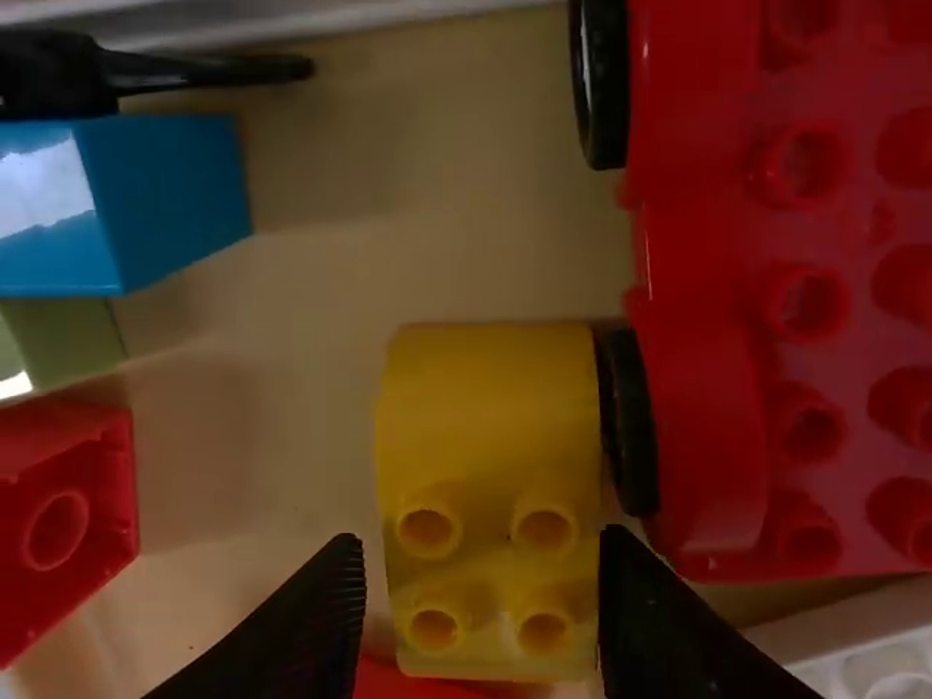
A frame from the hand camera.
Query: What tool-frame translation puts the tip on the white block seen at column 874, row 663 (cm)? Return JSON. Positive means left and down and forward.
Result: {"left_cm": -6.3, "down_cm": 1.1, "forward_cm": -1.1}
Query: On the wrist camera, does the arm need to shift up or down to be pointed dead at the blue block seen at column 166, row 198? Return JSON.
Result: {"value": "up"}
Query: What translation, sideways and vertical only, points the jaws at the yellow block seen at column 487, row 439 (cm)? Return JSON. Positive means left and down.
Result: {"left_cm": -0.1, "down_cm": -2.8}
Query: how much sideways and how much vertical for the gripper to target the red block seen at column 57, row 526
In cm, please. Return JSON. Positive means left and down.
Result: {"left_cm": 7.4, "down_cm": -0.3}
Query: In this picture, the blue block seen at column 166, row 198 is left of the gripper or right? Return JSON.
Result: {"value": "left"}
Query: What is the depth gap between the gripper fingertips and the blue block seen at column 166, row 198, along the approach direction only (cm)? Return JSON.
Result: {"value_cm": 0.6}
